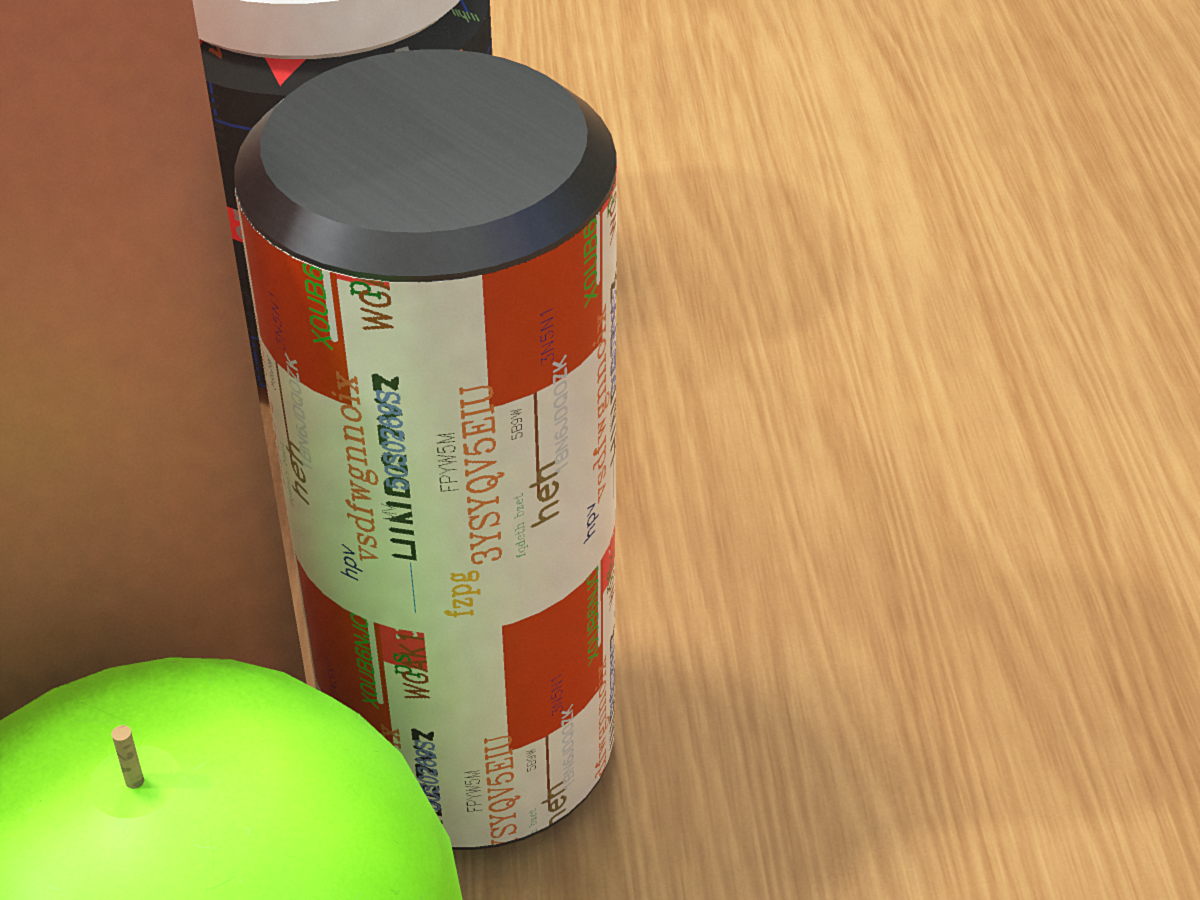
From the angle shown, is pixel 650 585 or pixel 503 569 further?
pixel 650 585

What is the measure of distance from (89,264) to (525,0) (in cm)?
32.0

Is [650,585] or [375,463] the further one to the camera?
[650,585]

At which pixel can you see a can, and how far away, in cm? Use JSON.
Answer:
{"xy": [448, 416], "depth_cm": 26.0}

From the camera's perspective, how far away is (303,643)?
369mm

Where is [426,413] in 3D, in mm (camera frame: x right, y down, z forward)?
(-24, -5, 259)

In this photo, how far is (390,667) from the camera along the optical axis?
0.977ft

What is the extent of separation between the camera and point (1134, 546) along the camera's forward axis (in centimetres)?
38.8

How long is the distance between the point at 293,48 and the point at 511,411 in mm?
125

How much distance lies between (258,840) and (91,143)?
0.093 m

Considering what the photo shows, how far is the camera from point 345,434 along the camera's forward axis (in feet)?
0.870

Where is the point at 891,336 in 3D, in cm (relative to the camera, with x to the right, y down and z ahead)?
(6.8, -2.6, 43.8)

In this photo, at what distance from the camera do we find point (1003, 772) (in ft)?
1.134

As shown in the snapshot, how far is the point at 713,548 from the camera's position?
38.8cm

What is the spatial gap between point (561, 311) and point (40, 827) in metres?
0.097

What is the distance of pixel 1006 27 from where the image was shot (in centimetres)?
53.9

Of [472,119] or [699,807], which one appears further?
[699,807]

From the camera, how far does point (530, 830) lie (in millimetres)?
329
